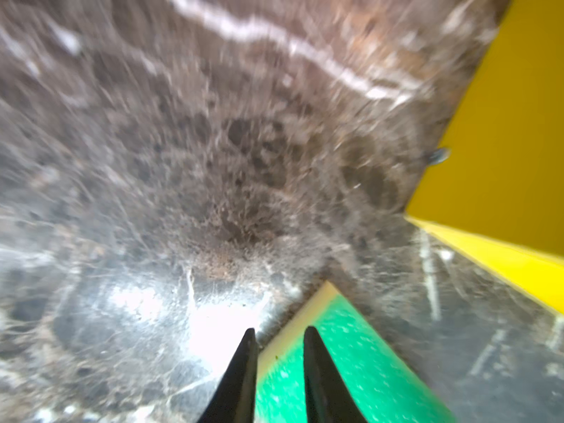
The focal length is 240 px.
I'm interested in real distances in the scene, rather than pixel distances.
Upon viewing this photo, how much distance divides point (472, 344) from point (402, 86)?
0.558ft

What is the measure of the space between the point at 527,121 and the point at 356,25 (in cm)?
8.8

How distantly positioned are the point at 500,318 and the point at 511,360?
1.41 inches

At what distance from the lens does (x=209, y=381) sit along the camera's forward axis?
13.2 cm

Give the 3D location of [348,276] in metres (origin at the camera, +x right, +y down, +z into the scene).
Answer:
(0.039, 0.035, 0.141)

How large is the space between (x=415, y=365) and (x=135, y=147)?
205mm

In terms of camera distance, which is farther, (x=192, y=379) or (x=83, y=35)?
(x=192, y=379)

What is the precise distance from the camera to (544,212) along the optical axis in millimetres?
84

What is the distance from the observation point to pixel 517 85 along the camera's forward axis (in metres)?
0.112

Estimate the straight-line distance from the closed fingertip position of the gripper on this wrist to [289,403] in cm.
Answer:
4.5

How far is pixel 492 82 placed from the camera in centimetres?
12.6

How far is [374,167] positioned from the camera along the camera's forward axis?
135 millimetres

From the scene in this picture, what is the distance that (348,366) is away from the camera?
12.0 cm

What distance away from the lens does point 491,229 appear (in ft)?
0.318

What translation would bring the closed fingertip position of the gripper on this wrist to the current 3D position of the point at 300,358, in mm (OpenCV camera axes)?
(11, 19, 24)

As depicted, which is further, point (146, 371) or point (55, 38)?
point (146, 371)

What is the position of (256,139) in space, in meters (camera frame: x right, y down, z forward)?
(-0.013, -0.034, 0.119)

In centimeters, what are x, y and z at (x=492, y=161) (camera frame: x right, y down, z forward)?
(9.5, -2.1, 10.8)

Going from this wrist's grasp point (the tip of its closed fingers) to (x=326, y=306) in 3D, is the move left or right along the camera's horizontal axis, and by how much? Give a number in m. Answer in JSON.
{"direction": "right", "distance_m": 0.026}

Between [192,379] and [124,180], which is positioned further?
[192,379]

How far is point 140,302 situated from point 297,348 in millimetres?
81

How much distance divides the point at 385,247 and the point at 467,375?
0.116m

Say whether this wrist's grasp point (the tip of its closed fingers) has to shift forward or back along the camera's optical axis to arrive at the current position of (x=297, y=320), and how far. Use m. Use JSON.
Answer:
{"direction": "forward", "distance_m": 0.037}

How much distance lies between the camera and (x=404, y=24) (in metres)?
0.126

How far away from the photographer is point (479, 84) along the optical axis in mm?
133
